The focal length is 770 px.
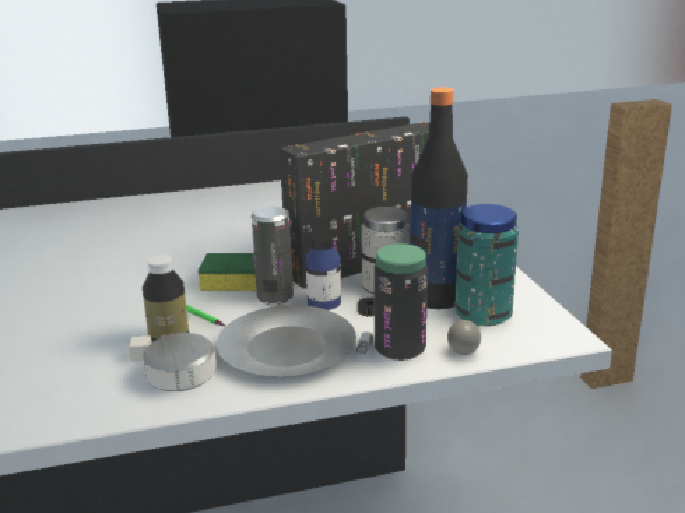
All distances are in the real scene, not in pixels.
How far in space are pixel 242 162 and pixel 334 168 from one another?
0.521 meters

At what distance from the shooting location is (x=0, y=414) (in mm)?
876

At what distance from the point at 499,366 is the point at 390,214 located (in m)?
0.275

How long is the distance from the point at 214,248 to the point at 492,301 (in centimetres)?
50.6

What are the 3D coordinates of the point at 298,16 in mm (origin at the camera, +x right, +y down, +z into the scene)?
(-130, -709, 2247)

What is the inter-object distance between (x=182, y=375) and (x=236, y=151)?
2.487 ft

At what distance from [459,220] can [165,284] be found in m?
0.395

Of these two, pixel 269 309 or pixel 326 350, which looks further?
pixel 269 309

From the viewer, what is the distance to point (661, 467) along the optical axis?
2.008 meters

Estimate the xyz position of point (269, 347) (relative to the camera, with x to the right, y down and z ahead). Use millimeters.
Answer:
(-94, 116, 989)

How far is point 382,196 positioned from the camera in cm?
116.3

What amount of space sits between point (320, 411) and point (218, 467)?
41.52 inches

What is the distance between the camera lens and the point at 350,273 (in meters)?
1.183

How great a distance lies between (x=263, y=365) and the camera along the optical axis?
37.18 inches

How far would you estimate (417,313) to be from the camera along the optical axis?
3.066 ft

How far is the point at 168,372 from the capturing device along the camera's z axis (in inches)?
35.21

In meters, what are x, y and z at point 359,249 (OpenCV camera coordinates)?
(0.027, -0.011, 1.176)

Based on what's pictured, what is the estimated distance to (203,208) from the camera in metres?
1.470

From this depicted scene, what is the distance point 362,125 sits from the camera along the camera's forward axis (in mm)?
1615
